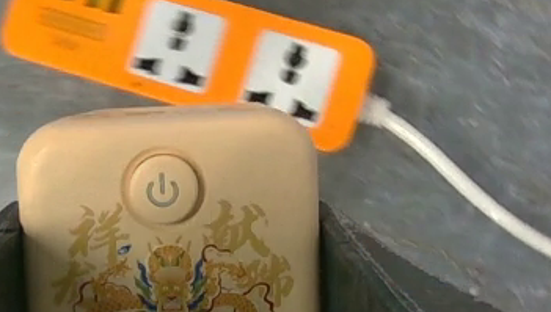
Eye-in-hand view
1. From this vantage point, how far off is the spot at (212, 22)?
about 0.284 metres
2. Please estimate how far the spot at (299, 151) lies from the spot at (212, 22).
about 0.170 metres
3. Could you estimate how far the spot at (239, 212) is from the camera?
about 0.124 metres
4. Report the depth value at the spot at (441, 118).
about 0.312 metres
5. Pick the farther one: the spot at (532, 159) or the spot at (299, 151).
the spot at (532, 159)
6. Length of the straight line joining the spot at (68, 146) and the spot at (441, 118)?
about 0.221 metres
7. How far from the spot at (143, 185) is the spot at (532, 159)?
about 0.232 metres
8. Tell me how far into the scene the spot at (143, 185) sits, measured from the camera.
about 0.121 metres
